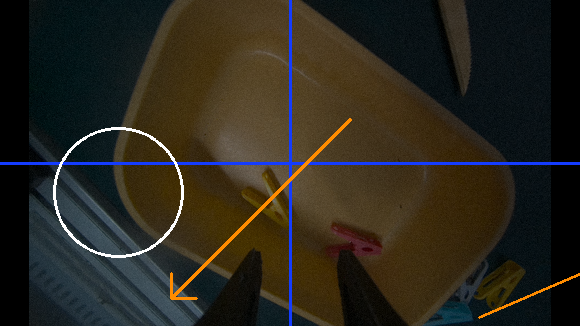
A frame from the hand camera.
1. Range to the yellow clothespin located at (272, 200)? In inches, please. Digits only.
7.1
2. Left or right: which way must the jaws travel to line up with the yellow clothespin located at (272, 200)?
left
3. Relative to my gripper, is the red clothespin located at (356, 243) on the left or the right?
right
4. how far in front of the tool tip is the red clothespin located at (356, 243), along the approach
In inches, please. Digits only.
2.9
